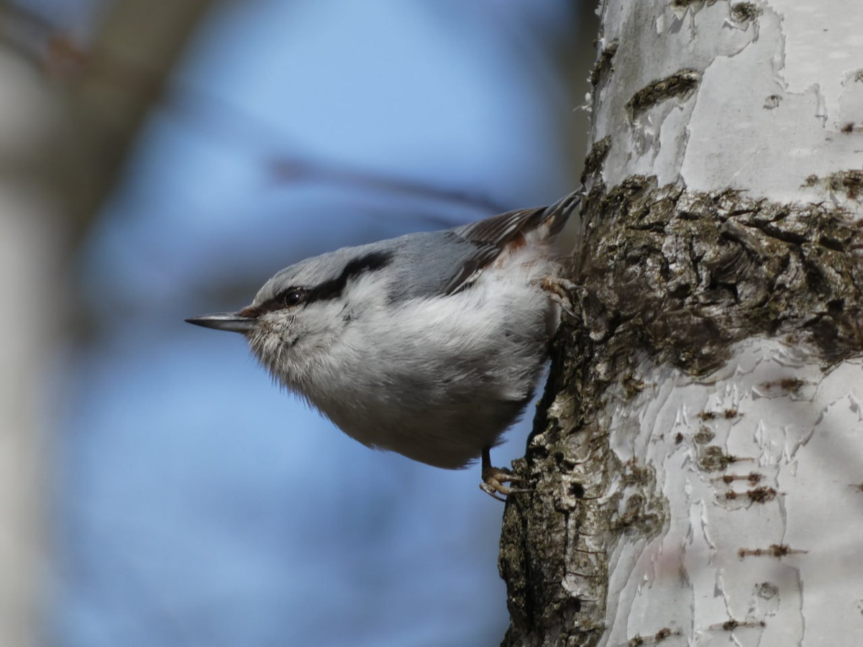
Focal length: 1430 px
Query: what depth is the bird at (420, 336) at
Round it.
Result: The camera is 16 in from the bird at (420, 336).
